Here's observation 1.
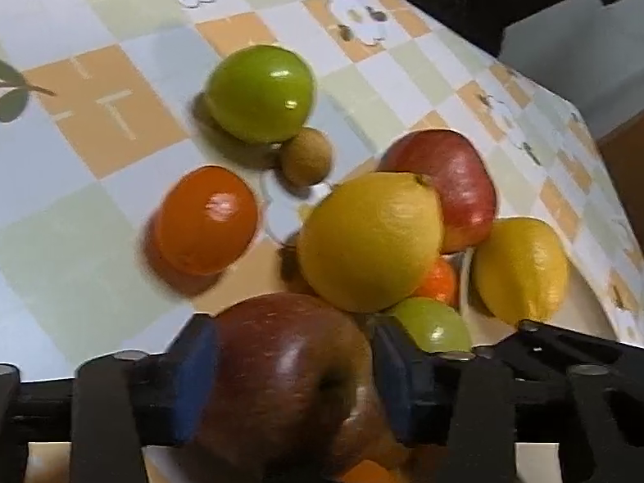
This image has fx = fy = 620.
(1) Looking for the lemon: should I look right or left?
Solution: right
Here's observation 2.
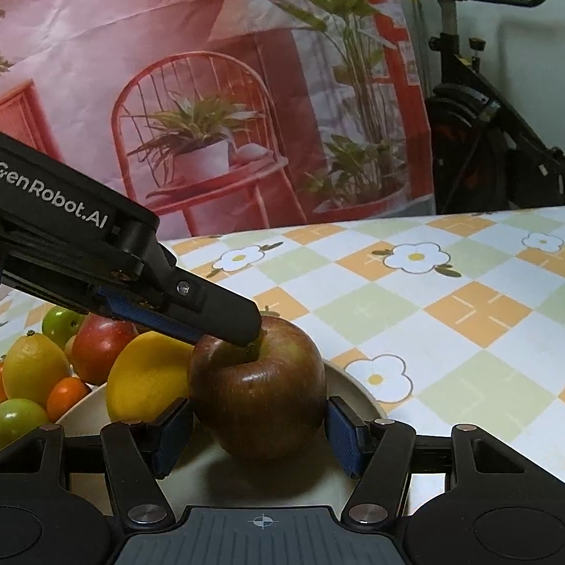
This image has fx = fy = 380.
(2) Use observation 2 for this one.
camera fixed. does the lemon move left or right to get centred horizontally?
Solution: right
